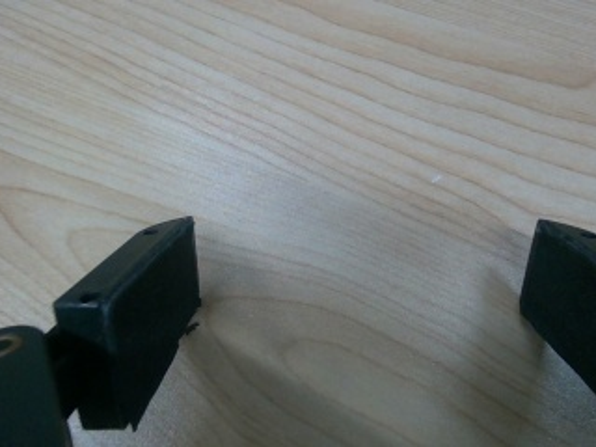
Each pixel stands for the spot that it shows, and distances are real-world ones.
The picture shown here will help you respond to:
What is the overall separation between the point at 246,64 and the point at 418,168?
2.77 inches

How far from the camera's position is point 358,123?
0.418 ft

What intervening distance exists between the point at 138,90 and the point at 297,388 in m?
0.109

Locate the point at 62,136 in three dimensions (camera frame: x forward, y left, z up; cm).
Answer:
(13.1, 7.4, 2.7)

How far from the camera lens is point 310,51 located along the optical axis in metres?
0.144

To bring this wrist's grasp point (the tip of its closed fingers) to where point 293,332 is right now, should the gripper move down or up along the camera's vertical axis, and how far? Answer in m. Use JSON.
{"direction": "down", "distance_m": 0.020}

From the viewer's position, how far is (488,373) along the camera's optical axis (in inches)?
3.60

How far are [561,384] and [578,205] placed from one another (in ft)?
0.166

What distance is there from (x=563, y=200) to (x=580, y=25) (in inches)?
3.17

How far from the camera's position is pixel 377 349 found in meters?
0.095

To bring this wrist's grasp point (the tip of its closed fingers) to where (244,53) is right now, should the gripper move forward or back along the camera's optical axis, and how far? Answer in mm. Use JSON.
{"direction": "forward", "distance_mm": 33}

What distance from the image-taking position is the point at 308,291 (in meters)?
0.103

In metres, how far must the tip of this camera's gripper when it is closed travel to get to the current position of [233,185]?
0.038

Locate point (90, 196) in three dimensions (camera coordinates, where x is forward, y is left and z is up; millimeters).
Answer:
(120, 60, 8)

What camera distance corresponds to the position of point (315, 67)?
0.140 meters

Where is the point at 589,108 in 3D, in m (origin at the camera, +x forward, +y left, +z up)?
(0.126, -0.095, 0.037)

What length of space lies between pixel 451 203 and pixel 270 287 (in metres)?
0.056

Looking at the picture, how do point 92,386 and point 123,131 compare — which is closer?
point 92,386

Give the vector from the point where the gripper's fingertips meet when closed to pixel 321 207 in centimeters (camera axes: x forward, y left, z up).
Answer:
(0.2, 0.8, 1.1)

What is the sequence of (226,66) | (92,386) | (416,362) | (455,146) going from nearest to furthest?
(92,386)
(416,362)
(455,146)
(226,66)

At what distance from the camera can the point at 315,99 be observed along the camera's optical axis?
0.437ft

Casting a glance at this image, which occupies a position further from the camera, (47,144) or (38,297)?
(47,144)

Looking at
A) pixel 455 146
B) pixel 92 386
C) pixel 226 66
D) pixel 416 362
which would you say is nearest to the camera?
pixel 92 386

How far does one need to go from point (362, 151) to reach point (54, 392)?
9.7 centimetres

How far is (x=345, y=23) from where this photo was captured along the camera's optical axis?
0.492 feet

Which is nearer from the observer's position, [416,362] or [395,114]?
[416,362]

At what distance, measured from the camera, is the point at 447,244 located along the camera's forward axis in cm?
10.7
